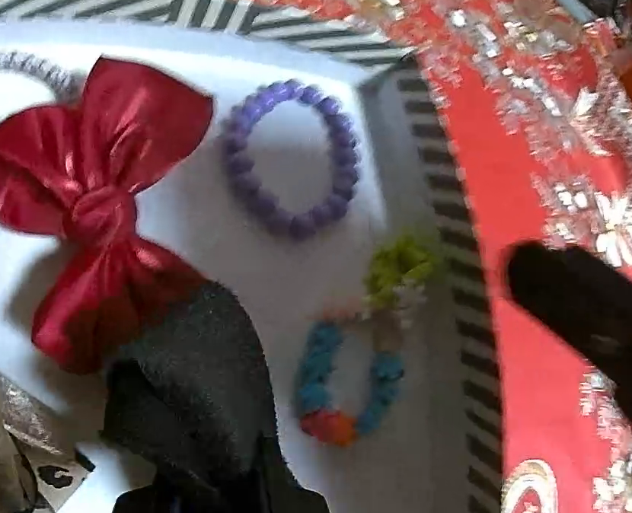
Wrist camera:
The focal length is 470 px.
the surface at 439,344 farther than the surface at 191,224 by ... 1 in
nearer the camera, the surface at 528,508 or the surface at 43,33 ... the surface at 43,33
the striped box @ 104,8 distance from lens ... 6 in
